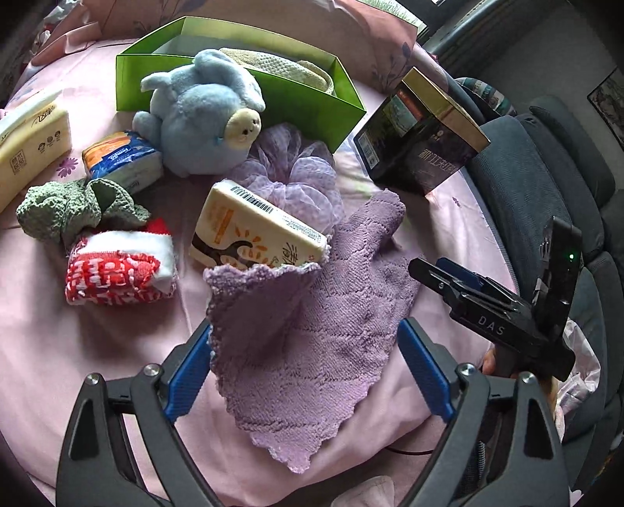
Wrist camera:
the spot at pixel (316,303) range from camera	17 cm
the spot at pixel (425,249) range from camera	28 cm
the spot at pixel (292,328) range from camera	15 cm
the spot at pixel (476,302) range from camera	13 cm
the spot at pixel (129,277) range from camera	9 cm
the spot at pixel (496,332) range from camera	12 cm
